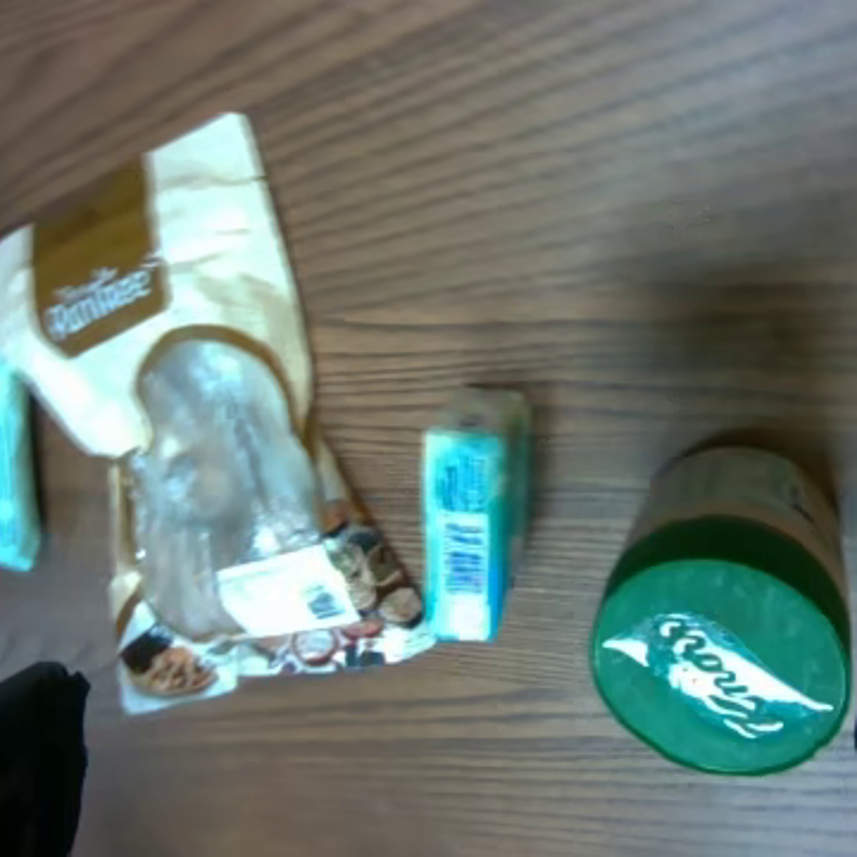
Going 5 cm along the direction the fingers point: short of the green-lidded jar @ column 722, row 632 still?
yes
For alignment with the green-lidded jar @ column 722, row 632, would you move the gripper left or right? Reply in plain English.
With respect to the fingers, the green-lidded jar @ column 722, row 632 is located on the right.
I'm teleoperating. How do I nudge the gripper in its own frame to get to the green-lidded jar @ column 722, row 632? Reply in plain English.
The hand-frame displacement from the fingertips to the green-lidded jar @ column 722, row 632 is 56 mm to the right, 51 mm down and 77 mm forward.
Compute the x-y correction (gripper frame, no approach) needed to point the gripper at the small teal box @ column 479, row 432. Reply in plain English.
To center the small teal box @ column 479, row 432 on the tool axis, the gripper moves 4 mm to the left and 31 mm down.
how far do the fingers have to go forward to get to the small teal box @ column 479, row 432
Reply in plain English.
Depth-wise, along the approach, the small teal box @ column 479, row 432 lies in front of the fingers by 146 mm.
